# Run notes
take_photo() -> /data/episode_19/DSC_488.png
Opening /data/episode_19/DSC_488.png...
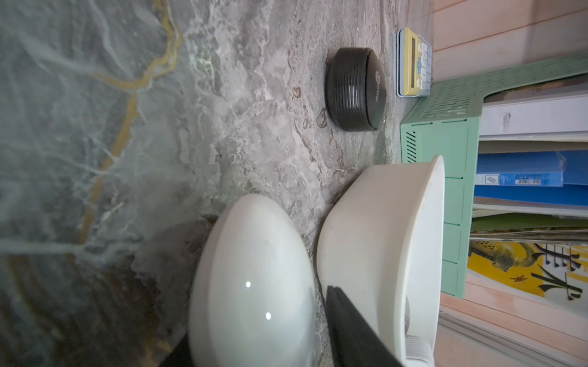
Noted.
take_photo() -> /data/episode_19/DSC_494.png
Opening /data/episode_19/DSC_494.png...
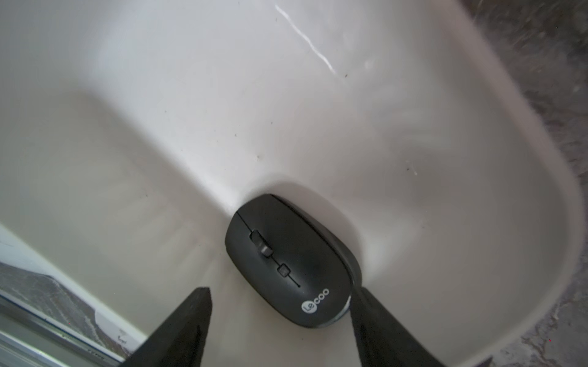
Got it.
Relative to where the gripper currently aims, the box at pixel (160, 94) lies seventy-nine millimetres to the left and seventy-five millimetres up.
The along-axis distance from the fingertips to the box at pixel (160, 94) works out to seventy-seven millimetres.
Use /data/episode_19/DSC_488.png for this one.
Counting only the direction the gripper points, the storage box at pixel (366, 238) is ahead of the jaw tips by forty-two millimetres.
